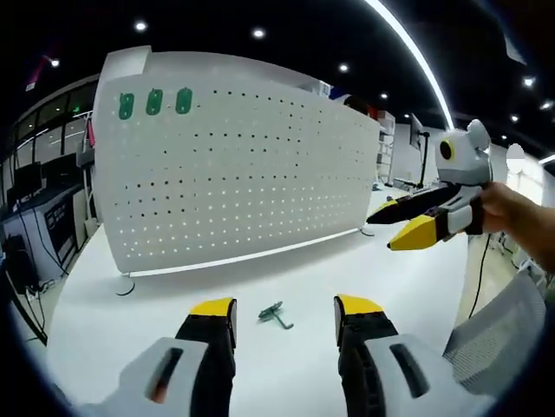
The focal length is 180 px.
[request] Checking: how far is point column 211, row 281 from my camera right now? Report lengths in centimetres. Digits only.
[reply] 30.8
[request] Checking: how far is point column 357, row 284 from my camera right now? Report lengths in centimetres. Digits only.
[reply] 32.9
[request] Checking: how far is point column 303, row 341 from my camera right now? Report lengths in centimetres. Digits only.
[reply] 20.6
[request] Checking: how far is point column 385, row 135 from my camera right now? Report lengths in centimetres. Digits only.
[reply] 393.1
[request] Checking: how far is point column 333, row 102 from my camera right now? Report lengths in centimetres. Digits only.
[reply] 37.0
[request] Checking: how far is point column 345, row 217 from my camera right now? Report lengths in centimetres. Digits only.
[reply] 52.8
